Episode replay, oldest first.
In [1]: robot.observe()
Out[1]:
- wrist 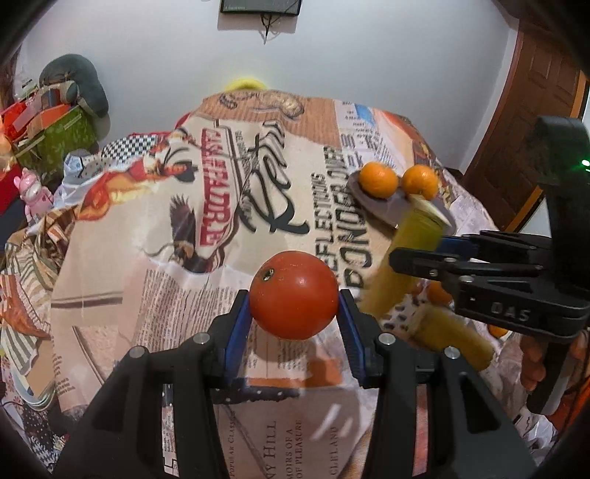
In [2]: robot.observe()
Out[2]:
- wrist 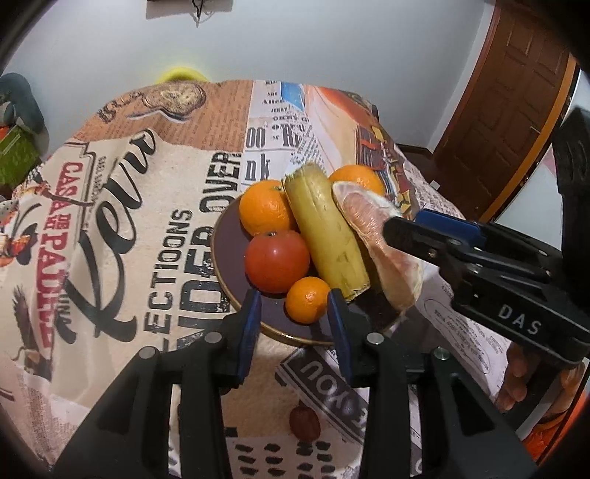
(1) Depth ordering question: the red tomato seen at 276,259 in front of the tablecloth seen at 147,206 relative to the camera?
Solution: Yes
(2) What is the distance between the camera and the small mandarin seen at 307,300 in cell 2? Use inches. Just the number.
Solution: 6
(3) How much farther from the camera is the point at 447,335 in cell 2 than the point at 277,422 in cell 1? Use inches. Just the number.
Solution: 2
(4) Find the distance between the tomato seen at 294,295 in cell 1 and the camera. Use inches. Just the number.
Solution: 4
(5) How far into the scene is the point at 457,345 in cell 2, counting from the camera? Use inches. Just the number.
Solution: 7
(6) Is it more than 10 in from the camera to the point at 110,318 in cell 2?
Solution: No
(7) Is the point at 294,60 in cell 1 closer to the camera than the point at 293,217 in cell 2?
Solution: No
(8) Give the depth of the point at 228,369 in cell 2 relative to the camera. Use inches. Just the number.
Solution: 3
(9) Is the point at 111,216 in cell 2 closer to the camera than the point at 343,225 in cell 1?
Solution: Yes
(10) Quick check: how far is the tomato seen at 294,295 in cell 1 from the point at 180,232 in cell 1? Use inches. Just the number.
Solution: 7
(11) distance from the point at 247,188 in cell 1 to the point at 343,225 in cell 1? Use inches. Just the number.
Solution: 5
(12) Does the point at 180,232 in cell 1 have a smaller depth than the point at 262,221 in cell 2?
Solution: No
